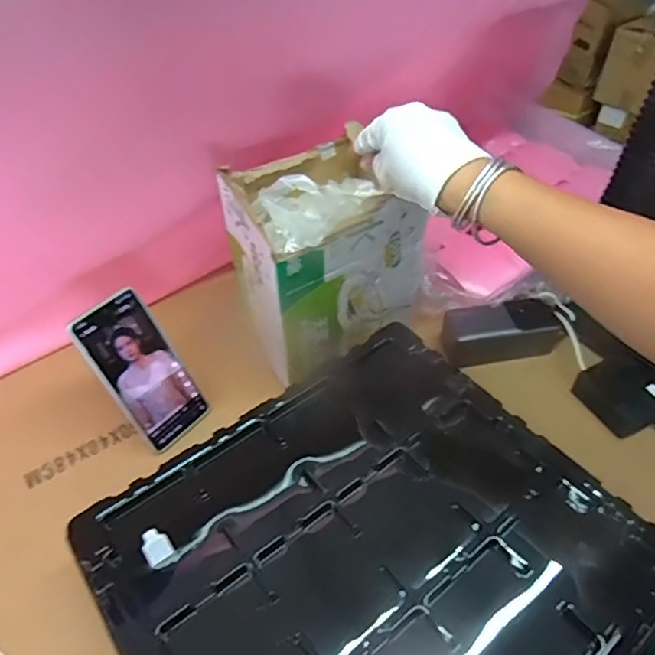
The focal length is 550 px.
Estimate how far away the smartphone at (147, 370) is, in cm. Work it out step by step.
Edge pixels: (96, 305), (183, 435)
Physical size across the line of sight: about 16.4 cm
Size in pixels = sqrt((183 - 96)^2 + (435 - 305)^2) = 156 px
Distance from the camera = focal length * physical size / size in pixels = 550 * 16.4 / 156 = 57.8 cm
